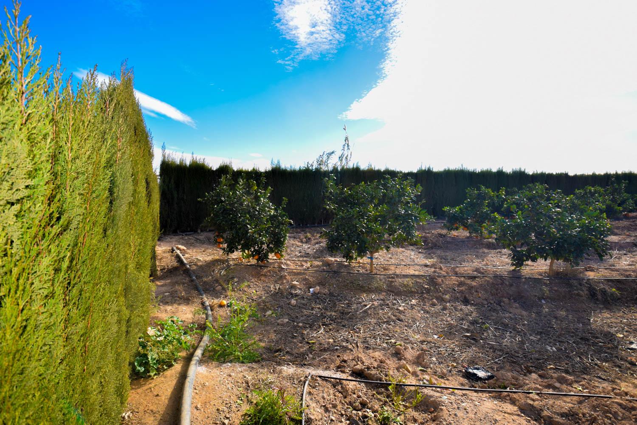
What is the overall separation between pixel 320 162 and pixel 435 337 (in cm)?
1188

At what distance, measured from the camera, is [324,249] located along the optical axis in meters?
8.83

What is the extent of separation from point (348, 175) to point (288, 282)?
8.87 metres

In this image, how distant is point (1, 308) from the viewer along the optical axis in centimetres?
112

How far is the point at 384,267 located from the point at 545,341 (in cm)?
310

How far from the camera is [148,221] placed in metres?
4.02

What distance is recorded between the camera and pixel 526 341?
4.27 metres

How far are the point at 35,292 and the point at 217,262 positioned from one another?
5914 millimetres

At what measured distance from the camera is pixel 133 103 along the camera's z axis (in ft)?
16.9

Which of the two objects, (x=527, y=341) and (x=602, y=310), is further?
(x=602, y=310)

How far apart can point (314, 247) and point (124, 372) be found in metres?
6.88

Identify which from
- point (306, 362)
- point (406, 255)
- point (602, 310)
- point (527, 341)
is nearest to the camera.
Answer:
point (306, 362)

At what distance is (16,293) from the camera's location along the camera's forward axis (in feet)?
3.92

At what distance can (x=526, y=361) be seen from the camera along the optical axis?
3801 mm

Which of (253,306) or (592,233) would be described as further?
(592,233)

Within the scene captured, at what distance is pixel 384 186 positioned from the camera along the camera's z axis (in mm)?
6969

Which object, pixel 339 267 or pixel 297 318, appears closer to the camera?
pixel 297 318

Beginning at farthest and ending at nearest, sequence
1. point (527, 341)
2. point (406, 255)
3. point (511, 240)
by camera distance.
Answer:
point (406, 255) → point (511, 240) → point (527, 341)

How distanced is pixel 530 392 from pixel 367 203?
4.10 meters

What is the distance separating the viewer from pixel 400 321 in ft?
15.2

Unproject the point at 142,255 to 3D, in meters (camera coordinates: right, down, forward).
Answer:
(-1.91, 0.47, 3.40)

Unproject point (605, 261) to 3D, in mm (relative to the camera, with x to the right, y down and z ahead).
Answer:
(7541, 1276, 8250)

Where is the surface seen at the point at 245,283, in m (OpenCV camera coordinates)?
(-1.28, 1.24, 5.50)
